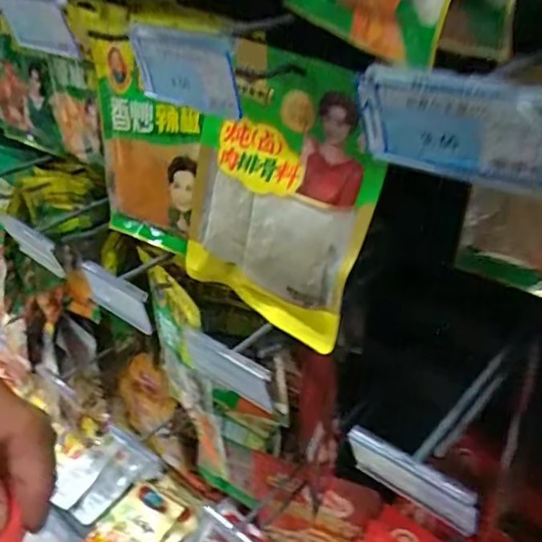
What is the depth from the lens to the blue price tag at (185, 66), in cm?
33.2
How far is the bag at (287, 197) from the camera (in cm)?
44.2
